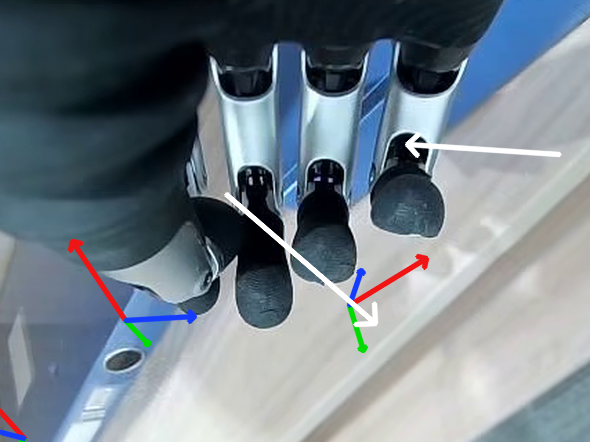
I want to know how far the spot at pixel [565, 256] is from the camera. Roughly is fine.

522 mm

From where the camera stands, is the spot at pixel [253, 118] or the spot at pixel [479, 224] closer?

the spot at pixel [253, 118]

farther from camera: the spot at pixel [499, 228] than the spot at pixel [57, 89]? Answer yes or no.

yes

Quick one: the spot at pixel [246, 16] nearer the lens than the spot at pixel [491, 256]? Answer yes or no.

yes

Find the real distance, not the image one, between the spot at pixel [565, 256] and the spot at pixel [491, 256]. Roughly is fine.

381 mm

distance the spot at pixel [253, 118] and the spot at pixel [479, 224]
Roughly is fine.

132 mm

